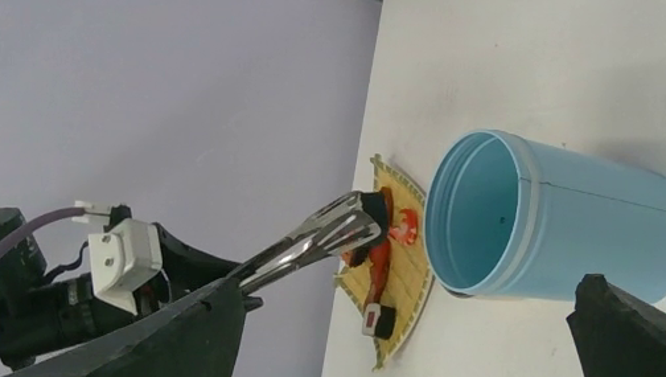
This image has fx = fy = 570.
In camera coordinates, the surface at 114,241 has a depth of 42.3cm.
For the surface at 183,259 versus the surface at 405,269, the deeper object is the surface at 405,269.
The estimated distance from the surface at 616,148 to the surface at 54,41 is 73.9cm.
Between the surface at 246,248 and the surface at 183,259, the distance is 42.5cm.
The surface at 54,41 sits 83.7cm from the camera.
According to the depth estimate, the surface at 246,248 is 93.7cm from the camera.
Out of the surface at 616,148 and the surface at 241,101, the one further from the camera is the surface at 241,101.
